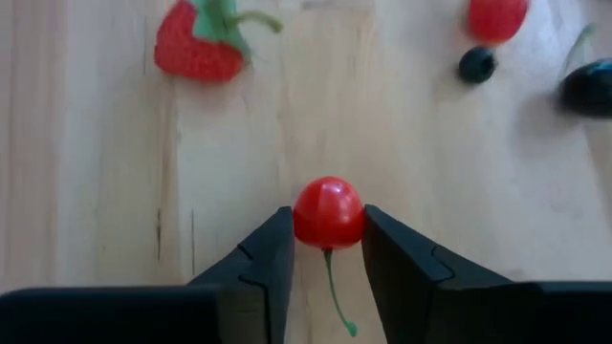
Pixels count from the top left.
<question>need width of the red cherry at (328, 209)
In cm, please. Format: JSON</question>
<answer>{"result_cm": 2.3}</answer>
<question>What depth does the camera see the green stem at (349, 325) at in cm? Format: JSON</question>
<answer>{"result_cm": 11.4}</answer>
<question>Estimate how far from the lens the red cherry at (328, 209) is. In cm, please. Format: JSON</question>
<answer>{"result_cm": 9.6}</answer>
